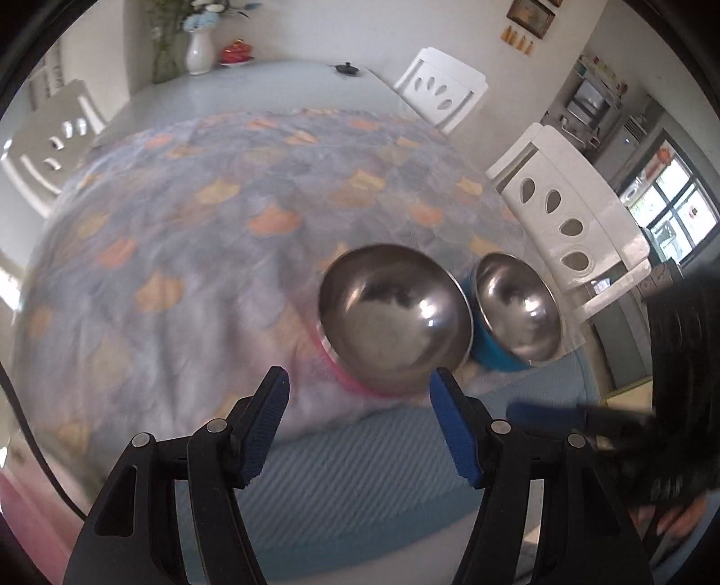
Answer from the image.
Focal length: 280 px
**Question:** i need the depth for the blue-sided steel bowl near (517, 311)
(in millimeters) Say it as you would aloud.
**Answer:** two hundred sixty millimetres

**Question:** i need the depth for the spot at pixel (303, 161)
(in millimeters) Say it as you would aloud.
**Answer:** three hundred forty-one millimetres

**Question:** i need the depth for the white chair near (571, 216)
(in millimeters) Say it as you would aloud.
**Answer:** three hundred sixty-six millimetres

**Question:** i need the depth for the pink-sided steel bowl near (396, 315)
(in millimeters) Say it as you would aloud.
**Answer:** two hundred twenty-six millimetres

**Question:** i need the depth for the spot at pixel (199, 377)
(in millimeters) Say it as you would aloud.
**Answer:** one hundred eighty-eight millimetres

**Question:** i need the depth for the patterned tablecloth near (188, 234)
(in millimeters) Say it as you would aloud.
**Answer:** two hundred forty-eight millimetres

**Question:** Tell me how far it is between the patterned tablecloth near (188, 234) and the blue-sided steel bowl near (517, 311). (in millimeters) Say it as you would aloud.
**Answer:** three hundred fifty-nine millimetres

